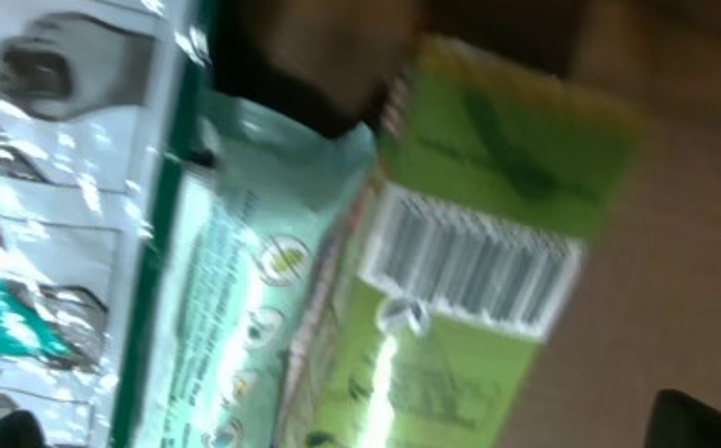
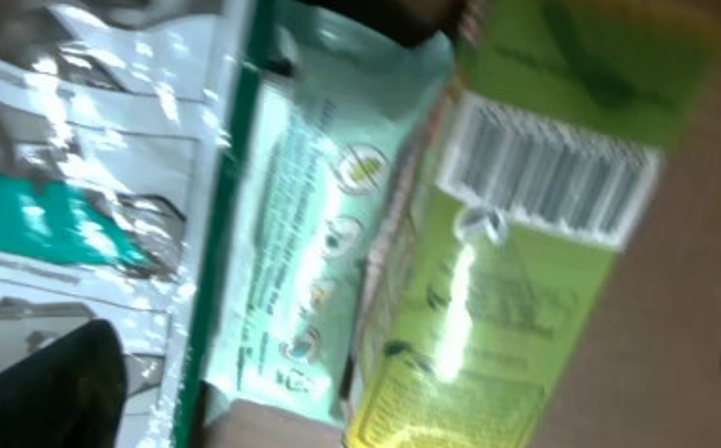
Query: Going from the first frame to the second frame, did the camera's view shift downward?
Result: yes
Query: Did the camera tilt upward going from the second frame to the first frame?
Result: yes
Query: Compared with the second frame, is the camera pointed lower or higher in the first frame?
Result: higher
